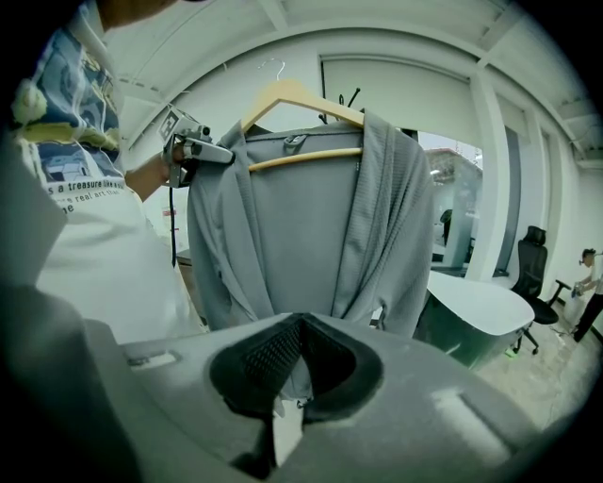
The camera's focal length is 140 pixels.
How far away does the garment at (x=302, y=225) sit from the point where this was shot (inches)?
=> 8.4 inches.
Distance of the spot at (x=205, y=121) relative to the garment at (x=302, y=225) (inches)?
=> 67.8 inches.
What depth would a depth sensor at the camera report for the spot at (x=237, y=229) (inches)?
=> 8.9 inches.
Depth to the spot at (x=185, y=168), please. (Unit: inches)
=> 8.5 inches.
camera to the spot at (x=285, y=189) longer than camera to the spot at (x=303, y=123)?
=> No.
